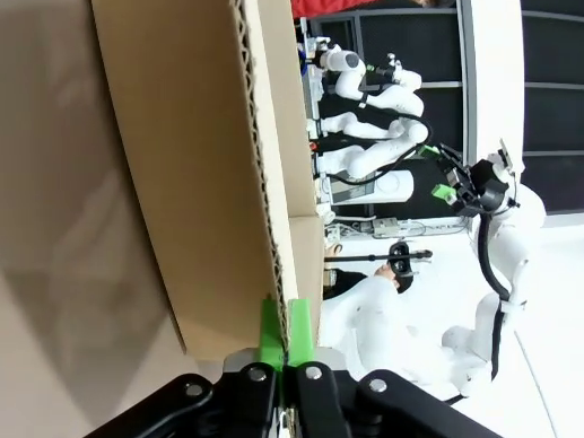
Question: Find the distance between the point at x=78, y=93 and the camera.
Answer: 0.19 meters.

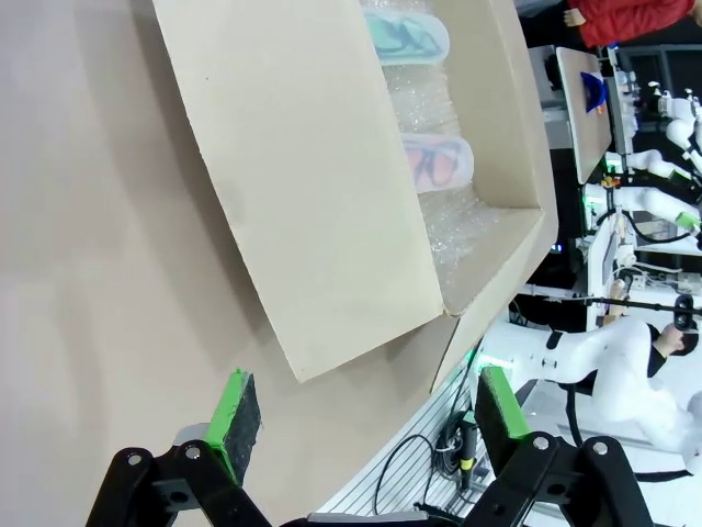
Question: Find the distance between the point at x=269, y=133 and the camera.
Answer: 0.23 meters.

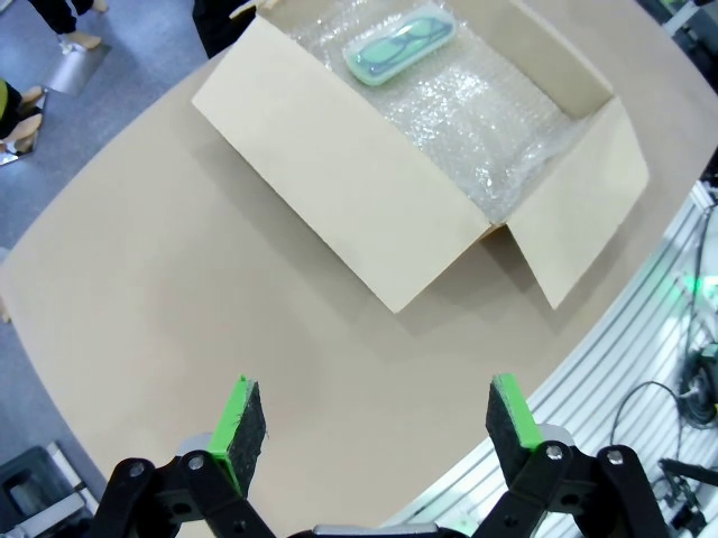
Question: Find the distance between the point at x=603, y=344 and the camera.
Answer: 0.59 meters.

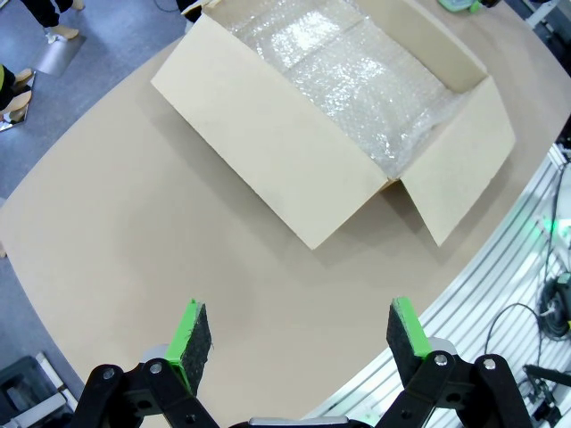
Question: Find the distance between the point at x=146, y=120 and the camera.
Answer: 0.46 meters.

